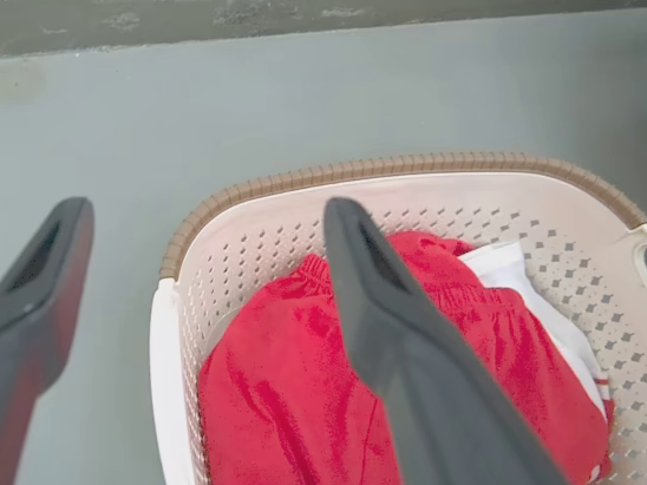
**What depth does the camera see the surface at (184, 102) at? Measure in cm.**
52.0

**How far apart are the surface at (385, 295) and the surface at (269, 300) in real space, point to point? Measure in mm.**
307

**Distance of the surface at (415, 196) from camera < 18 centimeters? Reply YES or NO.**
NO

